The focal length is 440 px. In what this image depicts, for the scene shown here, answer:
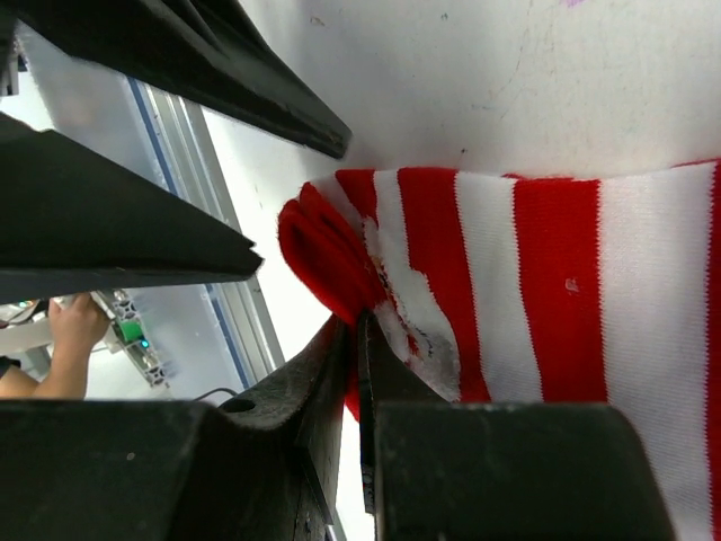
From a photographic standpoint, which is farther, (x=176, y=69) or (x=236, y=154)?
(x=236, y=154)

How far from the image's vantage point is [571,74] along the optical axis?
81 millimetres

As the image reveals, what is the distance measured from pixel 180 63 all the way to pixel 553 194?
0.069 metres

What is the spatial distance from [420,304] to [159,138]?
9.00 inches

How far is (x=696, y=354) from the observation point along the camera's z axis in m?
0.072

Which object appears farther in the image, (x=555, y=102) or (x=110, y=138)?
(x=110, y=138)

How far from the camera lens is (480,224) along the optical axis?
9.4 cm

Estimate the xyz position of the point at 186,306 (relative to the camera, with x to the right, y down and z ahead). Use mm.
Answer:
(-158, 33, 381)

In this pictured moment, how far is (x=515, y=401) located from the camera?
103 millimetres

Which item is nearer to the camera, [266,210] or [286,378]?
[286,378]

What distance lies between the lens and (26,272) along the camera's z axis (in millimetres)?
87

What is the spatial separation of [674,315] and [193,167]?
240 mm

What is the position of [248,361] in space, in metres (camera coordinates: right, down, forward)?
(-0.085, 0.065, 0.310)

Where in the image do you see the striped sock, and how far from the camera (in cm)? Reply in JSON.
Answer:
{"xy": [542, 282], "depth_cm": 8.7}

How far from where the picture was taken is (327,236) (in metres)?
0.130

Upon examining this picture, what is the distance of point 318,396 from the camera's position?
0.083 meters

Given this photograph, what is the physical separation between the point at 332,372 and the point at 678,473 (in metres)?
0.068

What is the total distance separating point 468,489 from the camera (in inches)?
1.18
